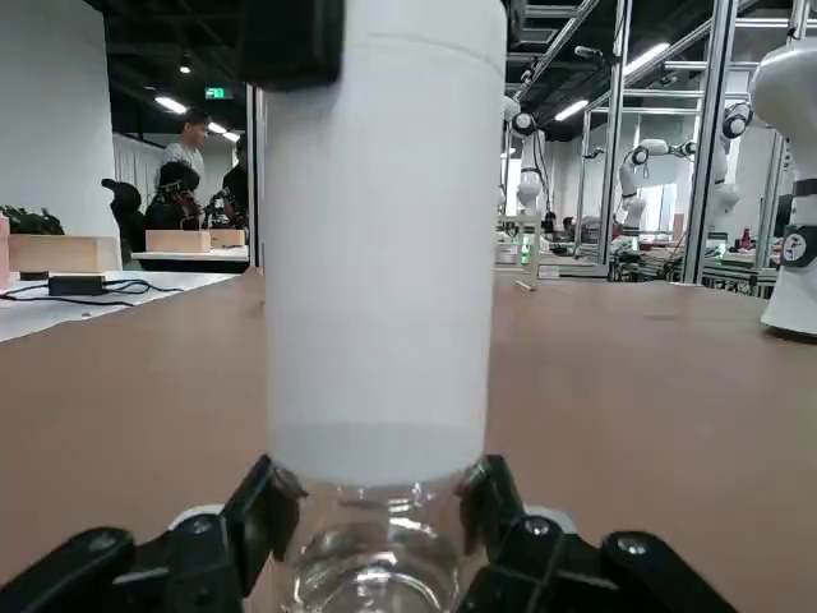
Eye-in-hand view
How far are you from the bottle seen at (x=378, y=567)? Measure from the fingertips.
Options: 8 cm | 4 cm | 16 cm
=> 4 cm
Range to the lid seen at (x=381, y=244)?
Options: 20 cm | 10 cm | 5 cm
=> 10 cm
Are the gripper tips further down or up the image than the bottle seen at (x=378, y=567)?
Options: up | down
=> up
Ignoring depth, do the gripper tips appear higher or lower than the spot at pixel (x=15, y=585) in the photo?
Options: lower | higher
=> higher
